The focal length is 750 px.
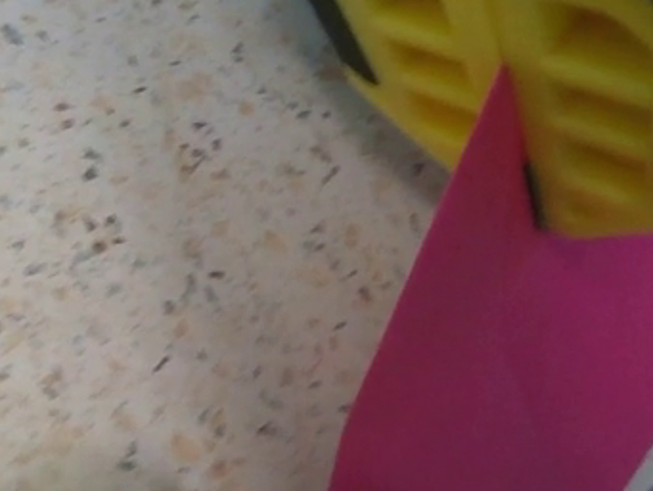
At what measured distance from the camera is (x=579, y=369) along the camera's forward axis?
0.436 ft

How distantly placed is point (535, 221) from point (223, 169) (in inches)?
2.09

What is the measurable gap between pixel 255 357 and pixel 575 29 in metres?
0.071

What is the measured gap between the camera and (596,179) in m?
0.093

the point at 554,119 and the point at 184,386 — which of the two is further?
the point at 184,386

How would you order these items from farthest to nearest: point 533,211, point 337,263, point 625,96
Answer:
point 337,263 → point 533,211 → point 625,96

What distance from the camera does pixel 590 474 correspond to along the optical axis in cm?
13.4

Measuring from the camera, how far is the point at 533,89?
0.083 m

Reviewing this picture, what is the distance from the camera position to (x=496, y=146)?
9.1 cm

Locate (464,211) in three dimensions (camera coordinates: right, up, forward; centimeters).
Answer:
(1.7, 0.4, 9.4)

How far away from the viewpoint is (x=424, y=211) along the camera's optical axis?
0.144 metres

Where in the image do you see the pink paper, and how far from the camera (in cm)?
(554, 348), 13.0 cm

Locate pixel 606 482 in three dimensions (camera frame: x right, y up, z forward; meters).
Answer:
(0.049, -0.042, 0.136)

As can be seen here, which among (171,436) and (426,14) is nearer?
(426,14)

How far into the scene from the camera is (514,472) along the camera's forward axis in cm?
12.3

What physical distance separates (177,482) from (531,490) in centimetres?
5.8

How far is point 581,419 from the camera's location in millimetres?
133

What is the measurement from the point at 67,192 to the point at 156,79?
2.7cm
